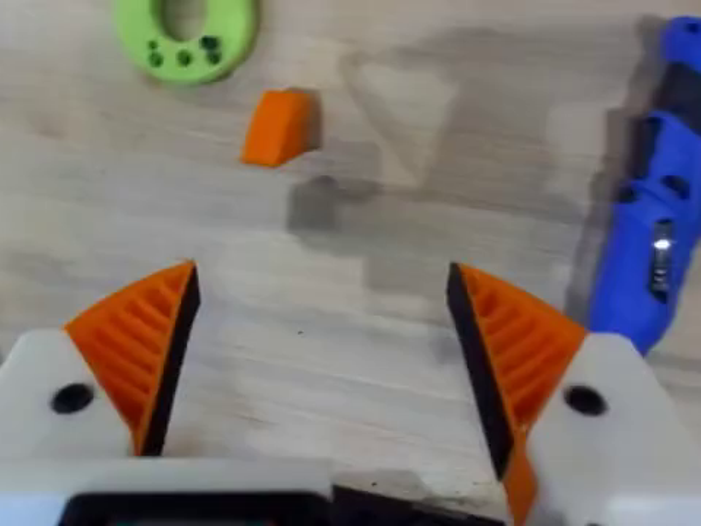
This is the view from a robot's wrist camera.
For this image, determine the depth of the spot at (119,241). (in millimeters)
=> I'd say 390 millimeters.
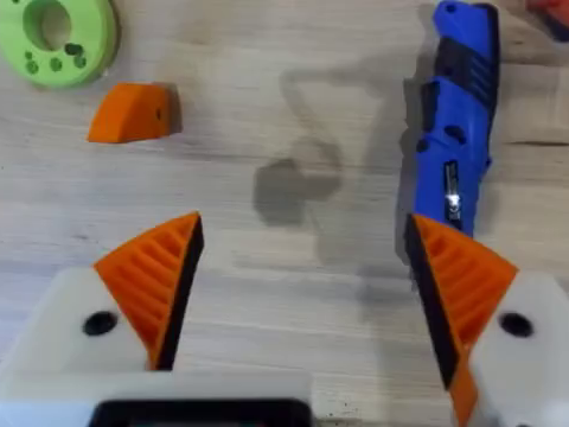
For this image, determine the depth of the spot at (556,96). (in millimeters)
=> I'd say 323 millimeters.
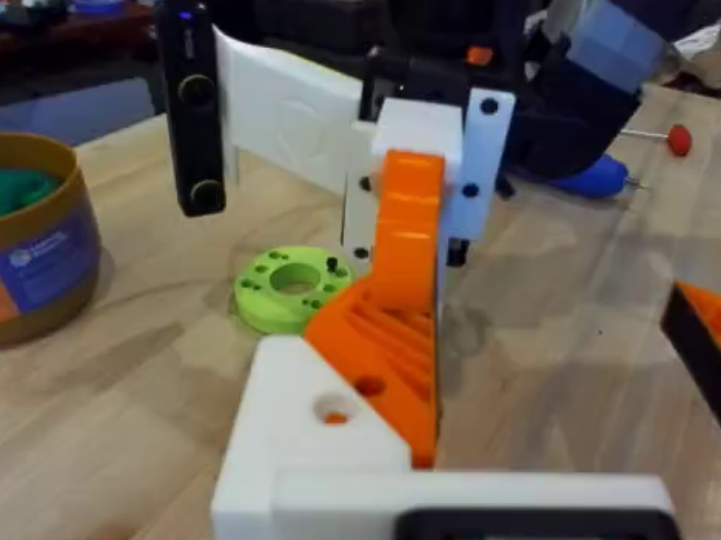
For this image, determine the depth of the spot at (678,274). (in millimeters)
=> I'd say 465 millimeters.
